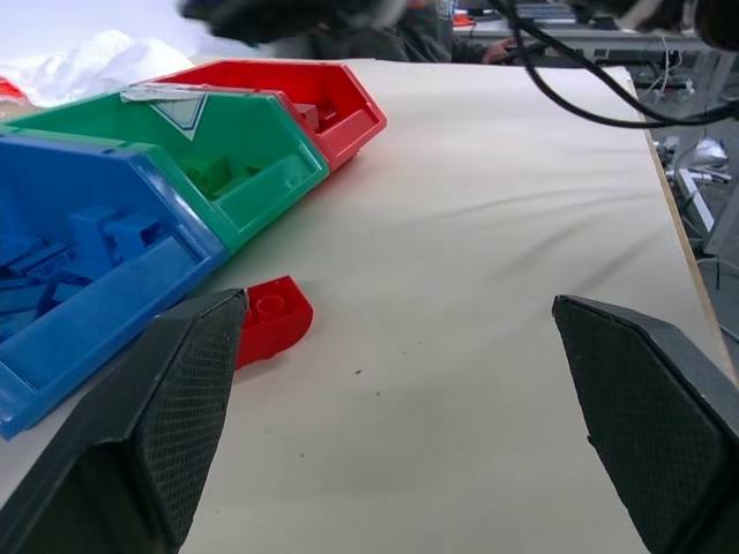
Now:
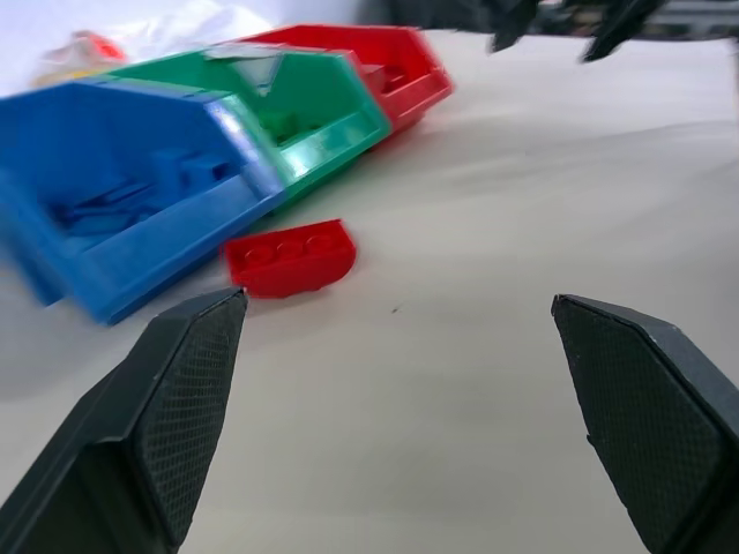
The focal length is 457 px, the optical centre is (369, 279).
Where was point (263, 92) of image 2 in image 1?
[189, 136]
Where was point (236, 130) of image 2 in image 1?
[165, 188]
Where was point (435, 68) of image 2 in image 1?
[367, 103]
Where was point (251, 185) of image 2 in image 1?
[187, 247]
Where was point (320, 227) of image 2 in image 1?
[268, 287]
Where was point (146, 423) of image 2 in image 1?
on the gripper
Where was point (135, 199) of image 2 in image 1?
[50, 265]
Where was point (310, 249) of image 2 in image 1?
[260, 314]
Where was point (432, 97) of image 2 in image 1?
[366, 133]
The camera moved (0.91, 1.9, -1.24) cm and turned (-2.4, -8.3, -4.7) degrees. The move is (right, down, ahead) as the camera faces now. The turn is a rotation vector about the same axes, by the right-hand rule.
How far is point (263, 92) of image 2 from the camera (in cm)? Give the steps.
Match in image 1: (189, 136)
Lens distortion: small
Corrected for the turn = (189, 136) rotated by (2.4, 8.3, 4.7) degrees = (272, 110)
Parallax in y = 110 - 92 = 18 px
Pixels from centre = 110 - 279 = -169 px
Depth = (focal length * move down - pixels from centre * move ahead) / parallax = (457 * 1.9 - (-169) * (-1.24)) / 18 = (868.3 - 209.56) / 18 = 658.74 / 18 = 36.6 cm
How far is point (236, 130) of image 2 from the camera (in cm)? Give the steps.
Match in image 1: (165, 188)
Lens distortion: small
Corrected for the turn = (165, 188) rotated by (2.4, 8.3, 4.7) degrees = (247, 160)
Parallax in y = 160 - 130 = 30 px
Pixels from centre = 160 - 279 = -119 px
Depth = (focal length * move down - pixels from centre * move ahead) / parallax = (457 * 1.9 - (-119) * (-1.24)) / 30 = (868.3 - 147.56) / 30 = 720.74 / 30 = 24.0 cm
